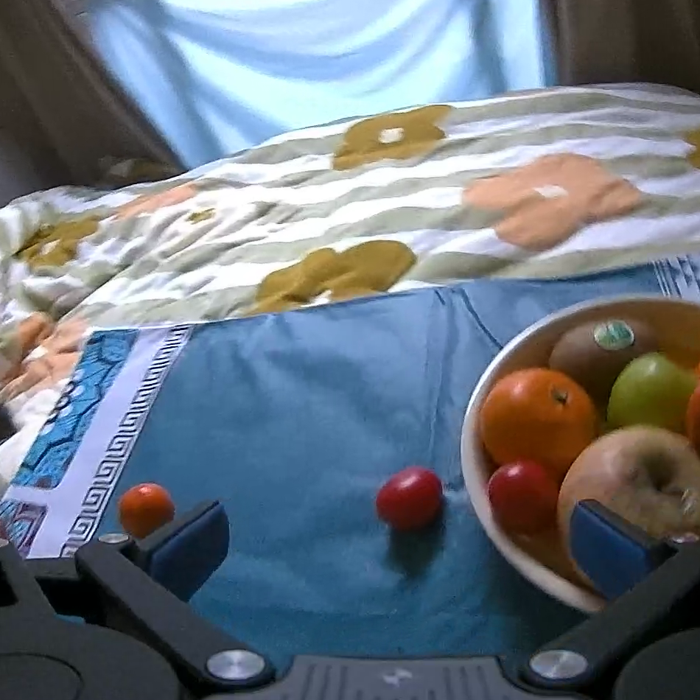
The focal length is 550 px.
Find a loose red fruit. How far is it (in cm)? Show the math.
Position in the image: (408, 498)
Opposite edges: (376, 499), (444, 499)
Apparent span = 444 − 376 = 68 px
Physical span ≈ 3.4 cm
Distance from the camera = focal length × physical span / apparent span = 550 × 3.4 / 68 = 27.5 cm
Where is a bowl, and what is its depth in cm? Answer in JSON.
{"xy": [470, 441], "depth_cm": 26.4}
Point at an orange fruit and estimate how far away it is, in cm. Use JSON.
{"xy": [147, 509], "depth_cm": 29.5}
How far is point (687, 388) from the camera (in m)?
0.224
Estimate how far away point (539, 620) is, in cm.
22.4
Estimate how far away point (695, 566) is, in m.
0.076
